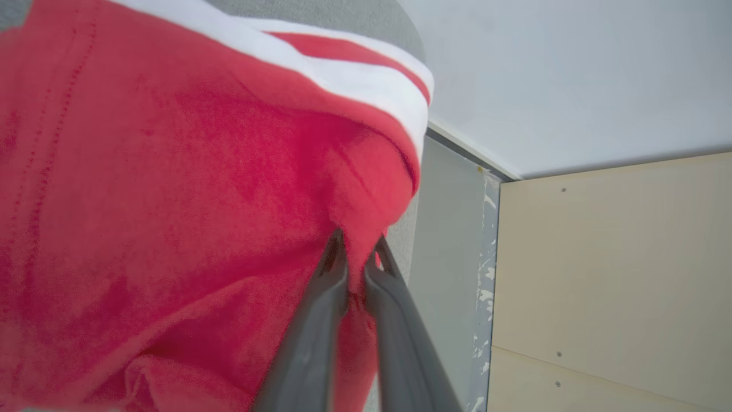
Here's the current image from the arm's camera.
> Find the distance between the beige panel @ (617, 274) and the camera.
Depth: 660 mm.
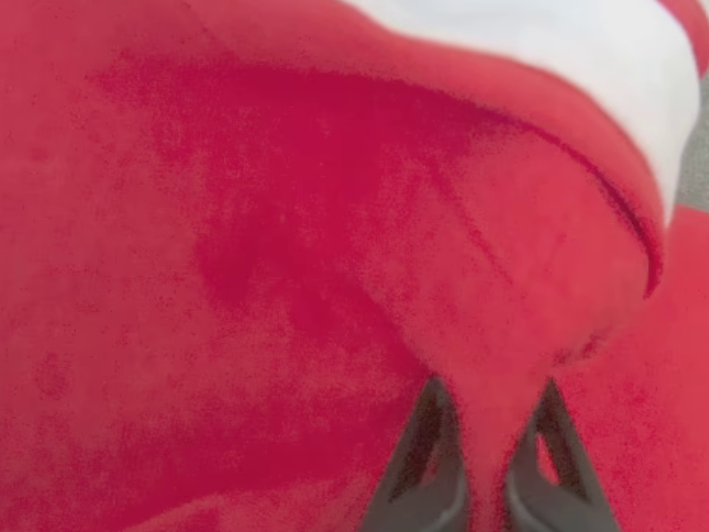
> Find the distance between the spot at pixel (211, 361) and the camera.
Depth: 167 mm.
